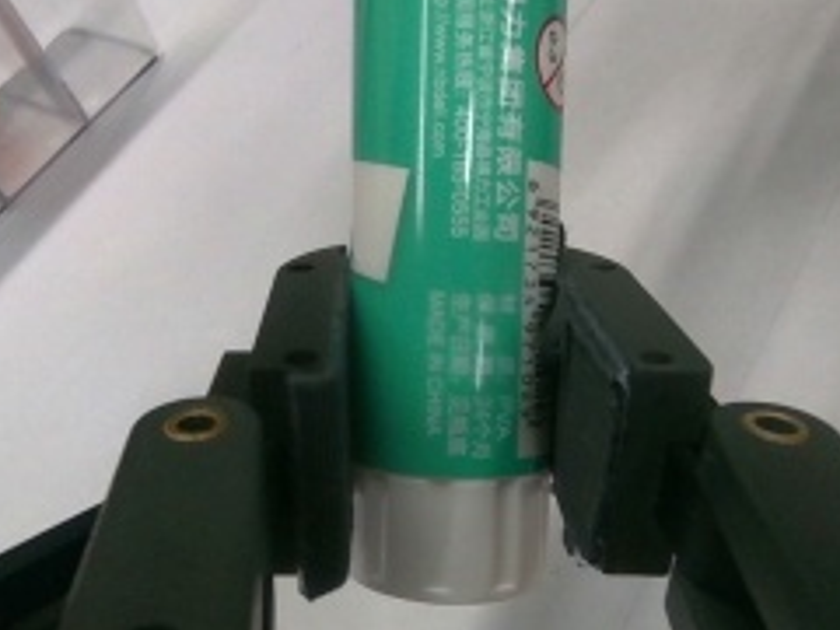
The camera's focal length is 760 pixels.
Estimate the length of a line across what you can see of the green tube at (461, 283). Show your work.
Physical size ≈ 2.5 cm
Endpoints: (355, 283), (551, 283)
Apparent size = 551 - 355 = 196 px
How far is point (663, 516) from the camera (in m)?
0.08
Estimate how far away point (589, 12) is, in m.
0.24
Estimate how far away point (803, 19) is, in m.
0.22
